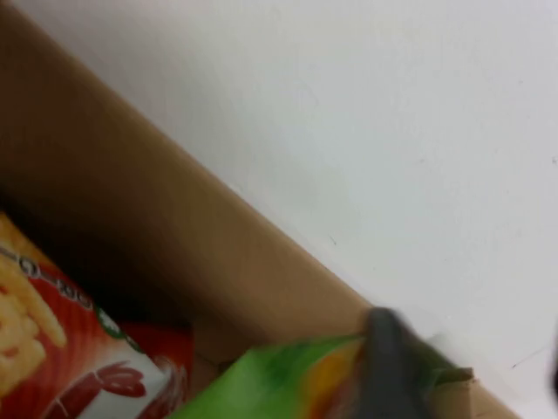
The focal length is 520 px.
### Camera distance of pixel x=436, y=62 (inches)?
7.2 inches.

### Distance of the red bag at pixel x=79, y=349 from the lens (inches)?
7.4 inches.

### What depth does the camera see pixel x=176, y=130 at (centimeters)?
21.0 centimeters.

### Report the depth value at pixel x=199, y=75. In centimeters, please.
19.0 centimeters.

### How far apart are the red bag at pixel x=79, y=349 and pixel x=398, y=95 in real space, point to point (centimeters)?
14.7 centimeters.

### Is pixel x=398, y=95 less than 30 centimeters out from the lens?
Yep.

